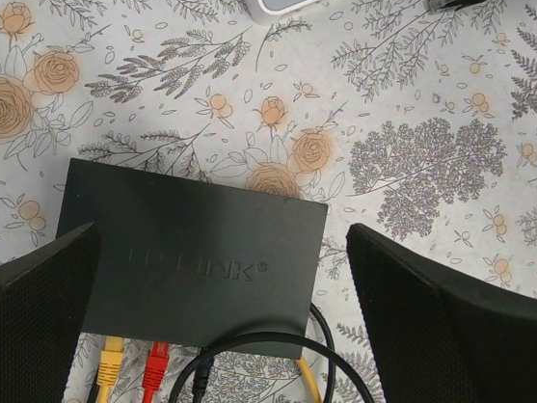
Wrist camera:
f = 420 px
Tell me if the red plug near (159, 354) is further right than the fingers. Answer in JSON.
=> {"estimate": false}
